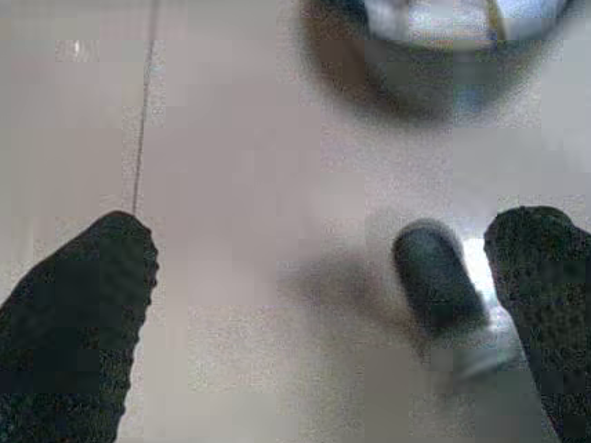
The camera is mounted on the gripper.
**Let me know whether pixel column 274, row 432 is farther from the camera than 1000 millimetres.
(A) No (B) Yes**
A

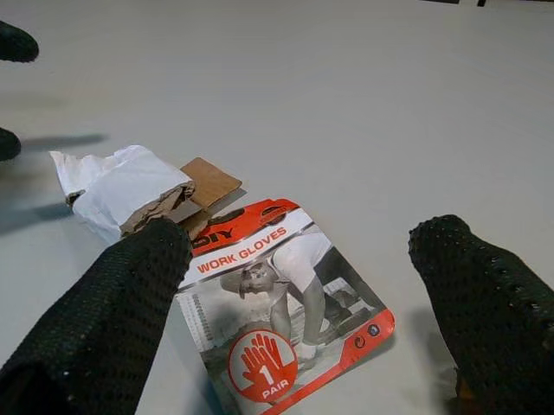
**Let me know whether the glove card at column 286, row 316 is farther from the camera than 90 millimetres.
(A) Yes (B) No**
A

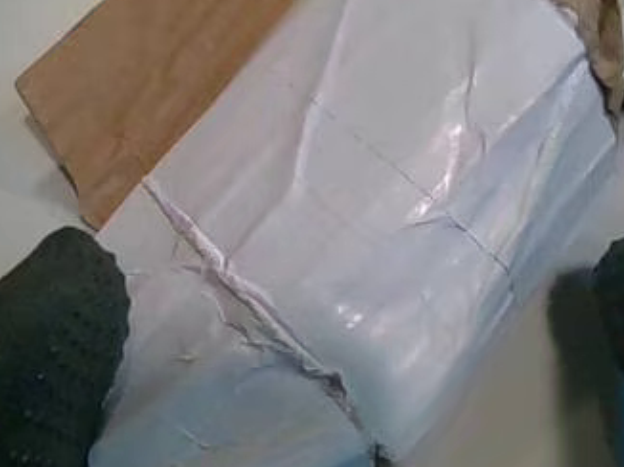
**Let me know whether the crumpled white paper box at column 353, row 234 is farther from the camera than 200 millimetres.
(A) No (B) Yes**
A

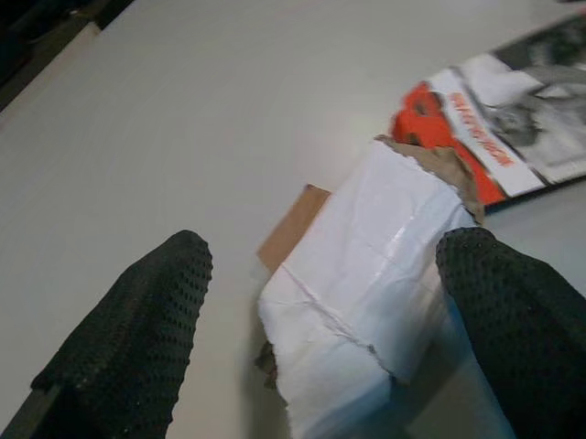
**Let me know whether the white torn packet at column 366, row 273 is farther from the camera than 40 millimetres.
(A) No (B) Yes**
B

